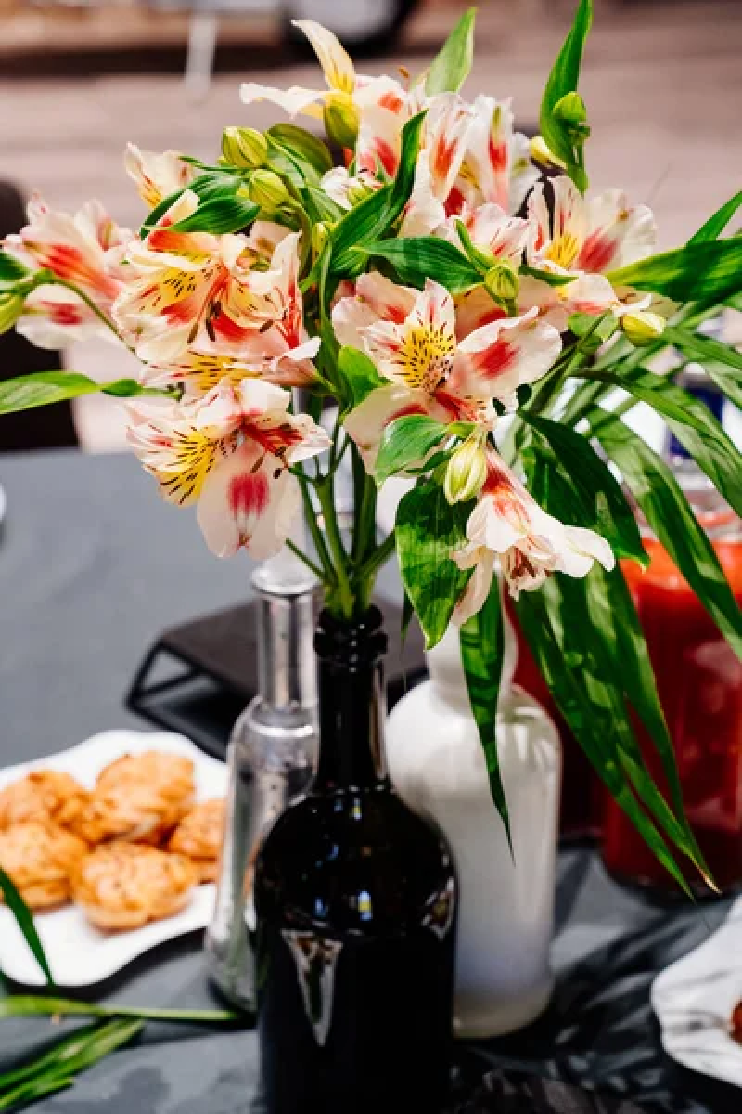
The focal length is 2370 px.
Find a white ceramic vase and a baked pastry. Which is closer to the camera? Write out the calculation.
White ceramic vase: at (479, 832), depth ≈ 110.1 cm
Baked pastry: at (138, 799), depth ≈ 123.7 cm
Comparison: 110.1 < 123.7
Closer: white ceramic vase
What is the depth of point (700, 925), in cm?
121.1
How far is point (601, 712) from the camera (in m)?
0.972
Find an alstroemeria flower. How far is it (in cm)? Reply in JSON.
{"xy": [434, 357], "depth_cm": 87.6}
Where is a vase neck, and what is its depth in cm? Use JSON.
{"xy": [351, 702], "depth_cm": 101.6}
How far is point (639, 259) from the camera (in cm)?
94.5
